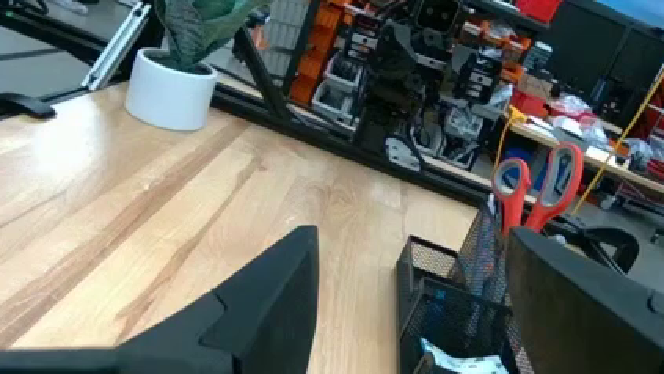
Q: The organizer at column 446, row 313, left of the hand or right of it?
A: Right
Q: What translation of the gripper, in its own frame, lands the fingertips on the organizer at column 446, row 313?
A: 2.2 inches right; 7.8 inches down; 9.3 inches forward
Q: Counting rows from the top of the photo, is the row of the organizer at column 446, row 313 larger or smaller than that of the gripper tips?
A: Larger
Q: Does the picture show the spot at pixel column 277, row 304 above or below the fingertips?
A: Below
